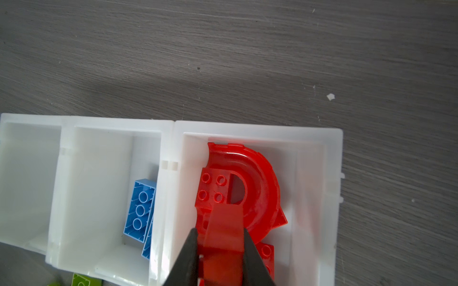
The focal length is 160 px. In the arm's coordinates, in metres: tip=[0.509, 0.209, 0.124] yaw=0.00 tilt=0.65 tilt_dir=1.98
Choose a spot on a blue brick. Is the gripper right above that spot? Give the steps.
Blue brick: at (143, 194)
Where the gripper would land: (217, 235)
Gap right in the image ~ -0.120 m
Gap up in the image ~ 0.006 m
Image right, in the arm's axes = (cos(yaw), sin(yaw)) = (cos(0.00), sin(0.00)) = (1.000, 0.000)
Image up, in the arm's axes = (-sin(yaw), cos(yaw)) = (0.000, 1.000)
Move = gap right * image right + gap up * image up = -0.120 * (1.000, 0.000) + 0.006 * (0.000, 1.000) = (-0.120, 0.006) m
Goal = tip + move = (0.509, 0.209) + (-0.120, 0.006) = (0.389, 0.215) m
Distance to move = sqrt((-0.120)**2 + 0.006**2) = 0.120 m
Lined up (within 0.02 m)? 0.120 >= 0.02, so no
